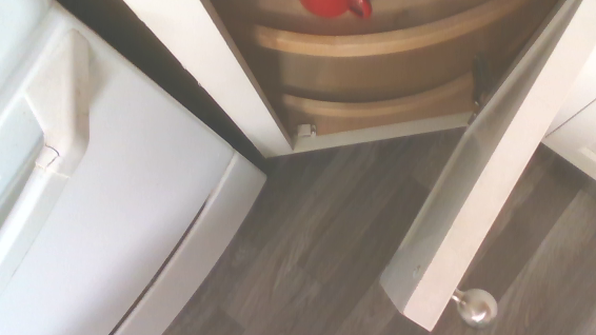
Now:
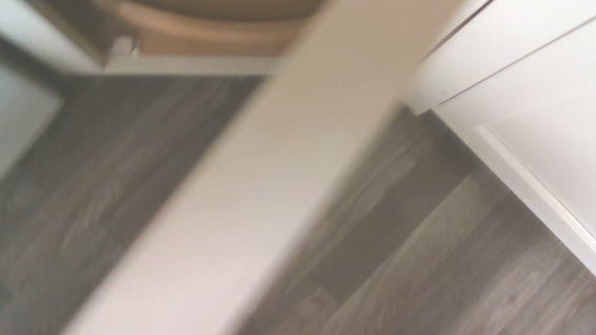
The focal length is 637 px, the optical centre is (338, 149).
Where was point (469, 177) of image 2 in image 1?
[580, 192]
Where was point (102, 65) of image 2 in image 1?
[292, 147]
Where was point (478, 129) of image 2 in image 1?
[581, 150]
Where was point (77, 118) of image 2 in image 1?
[272, 190]
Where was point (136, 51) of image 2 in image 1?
[313, 133]
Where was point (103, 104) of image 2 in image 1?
[289, 177]
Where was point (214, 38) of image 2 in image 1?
[369, 115]
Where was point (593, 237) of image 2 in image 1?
out of view
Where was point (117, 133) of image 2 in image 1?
[301, 197]
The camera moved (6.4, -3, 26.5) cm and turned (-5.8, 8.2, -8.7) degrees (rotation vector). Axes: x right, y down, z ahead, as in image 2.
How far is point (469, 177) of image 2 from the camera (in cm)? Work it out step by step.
In image 1: (580, 192)
Lens distortion: small
Corrected for the turn = (580, 192) rotated by (5.8, -8.2, 8.7) degrees = (476, 155)
Parallax in y = 155 - 177 = -22 px
Pixels from centre = 155 - 149 = 6 px
Depth = (focal length * move down - pixels from centre * move ahead) / parallax = (637 * (-3) - 6 * 26.5) / (-22) = (-1911 - 159) / (-22) = -2070 / (-22) = 94.1 cm
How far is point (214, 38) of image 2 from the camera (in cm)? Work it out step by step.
In image 1: (369, 115)
Lens distortion: small
Corrected for the turn = (369, 115) rotated by (5.8, -8.2, 8.7) degrees = (288, 48)
Parallax in x = 288 - 214 = 74 px
Pixels from centre = 288 - 338 = -50 px
Depth = (focal length * move right - pixels from centre * move ahead) / parallax = (637 * 6.4 - (-50) * 26.5) / 74 = (4076.8 - (-1325)) / 74 = 5401.8 / 74 = 73.0 cm
